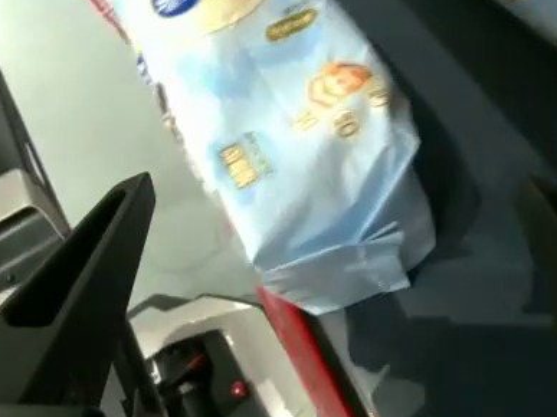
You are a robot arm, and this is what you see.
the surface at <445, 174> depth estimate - 9.3 inches
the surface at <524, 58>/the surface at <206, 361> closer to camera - the surface at <524, 58>
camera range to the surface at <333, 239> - 6.6 inches
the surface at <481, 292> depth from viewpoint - 8.3 inches
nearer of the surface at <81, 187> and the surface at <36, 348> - the surface at <36, 348>
